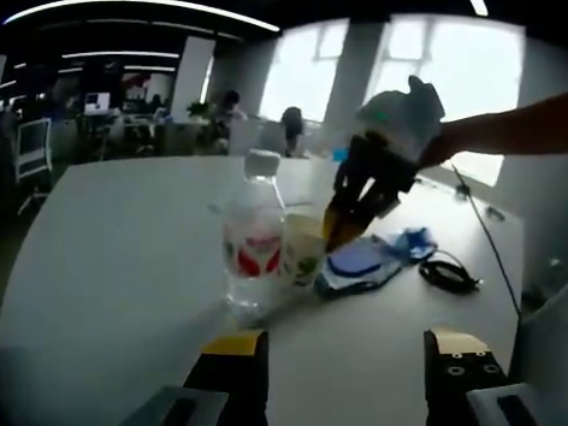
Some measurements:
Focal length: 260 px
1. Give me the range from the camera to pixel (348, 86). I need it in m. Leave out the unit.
2.988
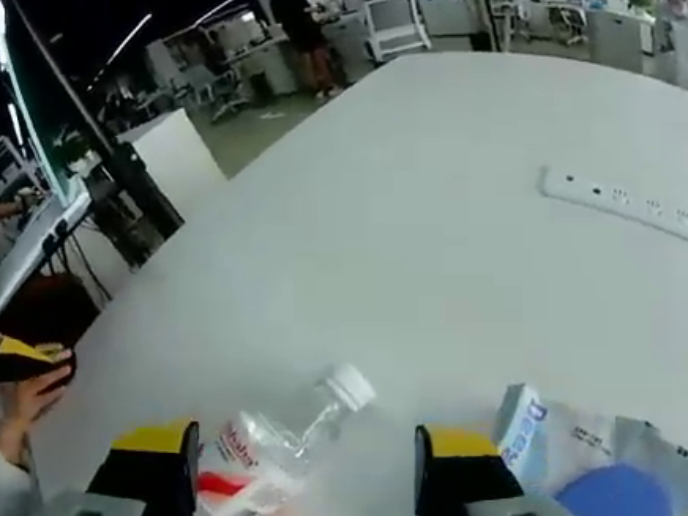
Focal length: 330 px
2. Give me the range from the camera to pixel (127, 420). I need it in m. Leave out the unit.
0.239
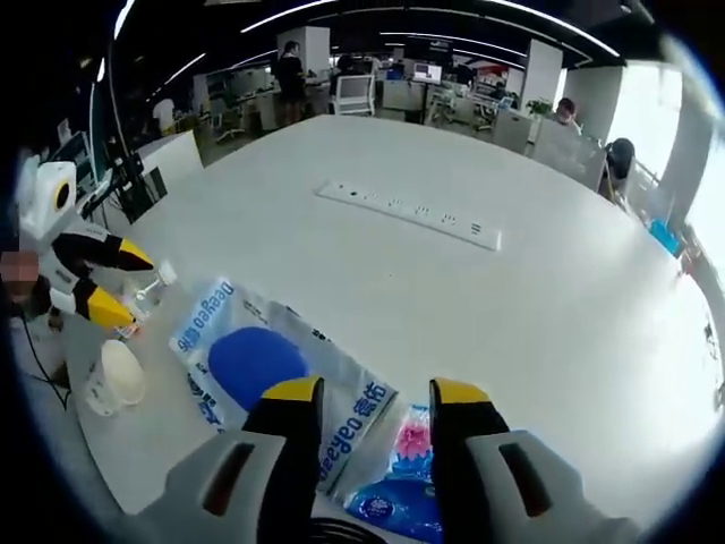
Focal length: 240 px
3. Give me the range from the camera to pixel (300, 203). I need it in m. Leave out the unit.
0.358
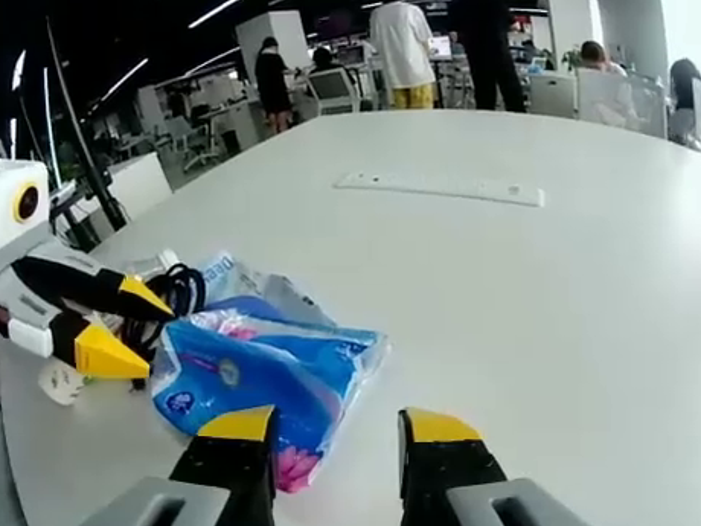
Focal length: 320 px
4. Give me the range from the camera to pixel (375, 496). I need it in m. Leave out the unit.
0.135
